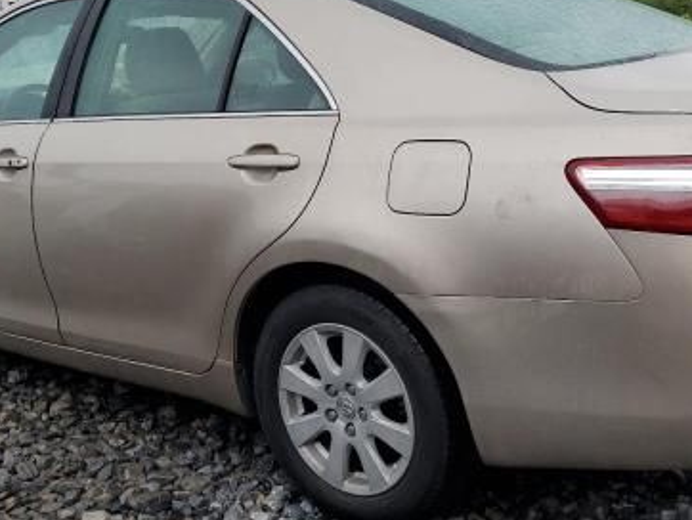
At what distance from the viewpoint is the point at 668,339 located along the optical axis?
95.5 inches

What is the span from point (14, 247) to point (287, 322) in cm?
125

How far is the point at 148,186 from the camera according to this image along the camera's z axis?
3.28 metres

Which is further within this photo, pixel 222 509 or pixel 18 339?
pixel 18 339

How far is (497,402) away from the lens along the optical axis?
2662 mm

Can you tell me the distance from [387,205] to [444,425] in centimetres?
56

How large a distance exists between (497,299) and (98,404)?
6.81 feet

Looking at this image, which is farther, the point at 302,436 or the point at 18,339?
the point at 18,339

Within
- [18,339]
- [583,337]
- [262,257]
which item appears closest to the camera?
[583,337]

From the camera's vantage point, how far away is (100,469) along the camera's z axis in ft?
11.9

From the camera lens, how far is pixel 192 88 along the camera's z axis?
11.0 feet

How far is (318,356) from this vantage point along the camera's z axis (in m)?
2.97

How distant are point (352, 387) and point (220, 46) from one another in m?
1.11

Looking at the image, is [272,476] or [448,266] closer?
[448,266]

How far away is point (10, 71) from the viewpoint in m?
4.00

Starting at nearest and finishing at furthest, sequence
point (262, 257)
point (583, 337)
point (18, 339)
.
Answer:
point (583, 337) < point (262, 257) < point (18, 339)

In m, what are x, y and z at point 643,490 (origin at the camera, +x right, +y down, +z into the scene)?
(0.85, 0.66, 3.21)

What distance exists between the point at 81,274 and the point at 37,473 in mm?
671

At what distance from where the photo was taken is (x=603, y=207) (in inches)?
96.6

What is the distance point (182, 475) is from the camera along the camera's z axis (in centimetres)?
354

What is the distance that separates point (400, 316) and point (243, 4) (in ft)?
3.61

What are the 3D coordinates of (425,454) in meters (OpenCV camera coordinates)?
(0.20, 0.49, 2.82)

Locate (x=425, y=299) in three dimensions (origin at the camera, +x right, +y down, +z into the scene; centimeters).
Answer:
(19, 9, 267)
